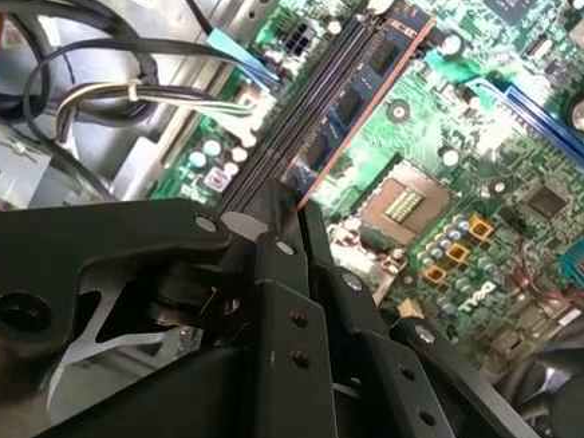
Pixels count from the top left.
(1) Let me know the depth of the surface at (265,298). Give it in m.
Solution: 0.094
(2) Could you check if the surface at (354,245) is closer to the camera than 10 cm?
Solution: No
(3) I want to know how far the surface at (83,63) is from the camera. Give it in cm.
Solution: 26.1
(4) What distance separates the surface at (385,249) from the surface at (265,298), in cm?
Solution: 22.5
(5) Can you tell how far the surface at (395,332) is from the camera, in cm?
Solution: 11.7
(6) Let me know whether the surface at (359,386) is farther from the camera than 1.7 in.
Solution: Yes
